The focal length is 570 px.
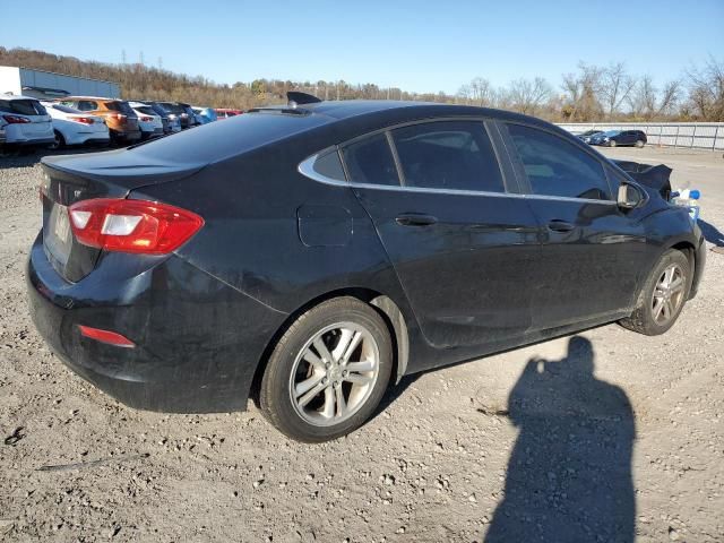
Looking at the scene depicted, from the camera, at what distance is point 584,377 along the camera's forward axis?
367 centimetres

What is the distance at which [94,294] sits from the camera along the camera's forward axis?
2.31 metres

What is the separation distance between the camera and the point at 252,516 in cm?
232

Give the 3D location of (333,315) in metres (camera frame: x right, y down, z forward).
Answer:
(-0.13, 0.20, 2.63)

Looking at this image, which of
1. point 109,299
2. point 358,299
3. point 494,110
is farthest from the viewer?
point 494,110

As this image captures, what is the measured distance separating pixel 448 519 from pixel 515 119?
2326 millimetres

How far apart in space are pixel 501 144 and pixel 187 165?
1820mm

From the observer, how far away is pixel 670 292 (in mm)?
4410

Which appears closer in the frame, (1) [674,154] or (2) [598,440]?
(2) [598,440]

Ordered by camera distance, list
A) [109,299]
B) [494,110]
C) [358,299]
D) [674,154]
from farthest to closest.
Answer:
[674,154] > [494,110] > [358,299] > [109,299]

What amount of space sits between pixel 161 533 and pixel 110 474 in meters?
0.48

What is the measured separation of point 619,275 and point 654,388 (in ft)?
2.55

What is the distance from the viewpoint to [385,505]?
243cm

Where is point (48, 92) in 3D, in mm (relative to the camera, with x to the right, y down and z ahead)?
(-16620, -9493, 30125)

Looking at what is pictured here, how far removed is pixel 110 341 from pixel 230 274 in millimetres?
548

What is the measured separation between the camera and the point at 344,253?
8.49ft

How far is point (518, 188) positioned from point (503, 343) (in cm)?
92

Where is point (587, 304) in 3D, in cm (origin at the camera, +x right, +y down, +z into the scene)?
(148, 22, 374)

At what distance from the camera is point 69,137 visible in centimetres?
1711

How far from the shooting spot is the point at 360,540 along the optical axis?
2.23 metres

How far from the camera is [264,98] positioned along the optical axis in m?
72.1

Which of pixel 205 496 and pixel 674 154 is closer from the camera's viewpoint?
pixel 205 496

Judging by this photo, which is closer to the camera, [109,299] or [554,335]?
[109,299]
